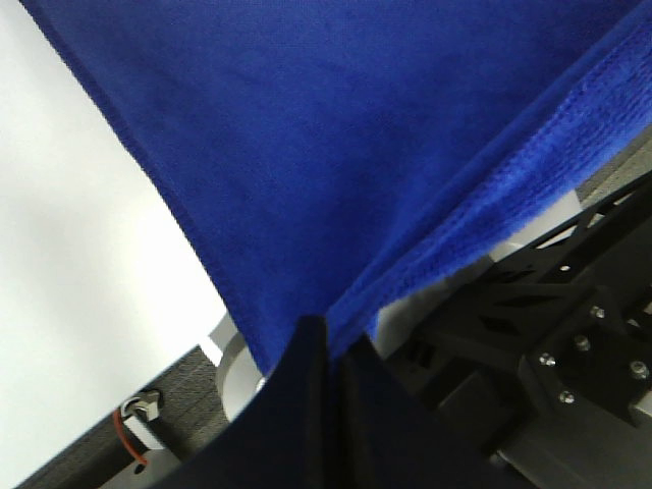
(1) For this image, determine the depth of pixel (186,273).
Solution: Approx. 26.9cm
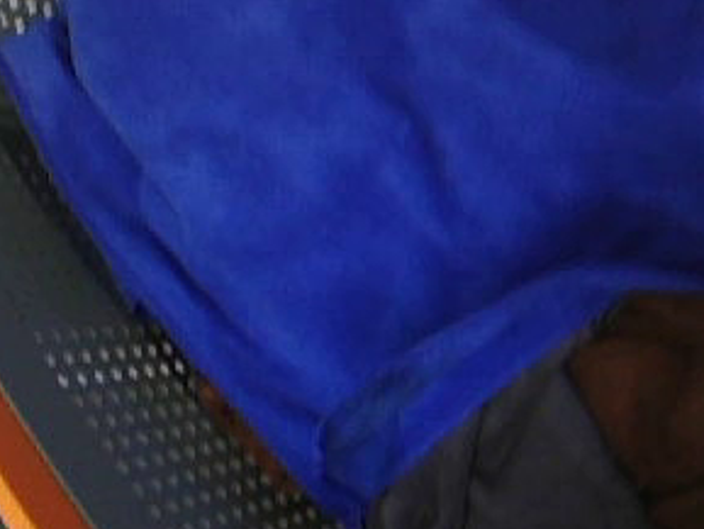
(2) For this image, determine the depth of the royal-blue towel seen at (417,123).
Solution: Approx. 41.2cm
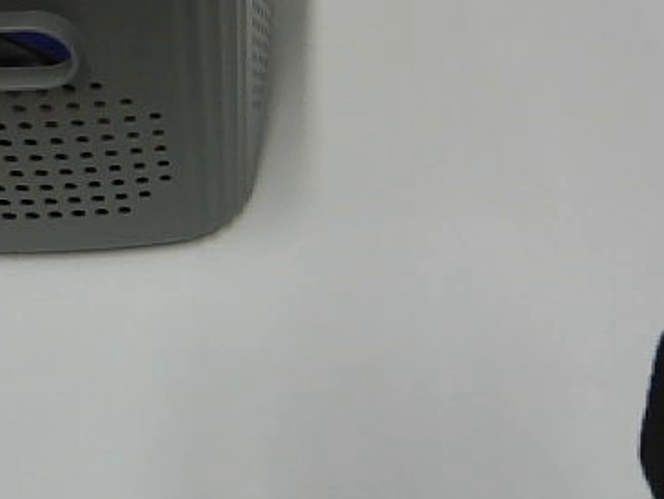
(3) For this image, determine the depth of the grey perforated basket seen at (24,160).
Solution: Approx. 36.0cm
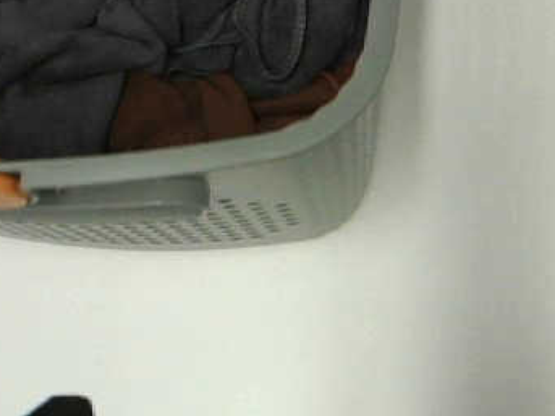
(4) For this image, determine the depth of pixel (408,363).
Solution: Approx. 40.5cm
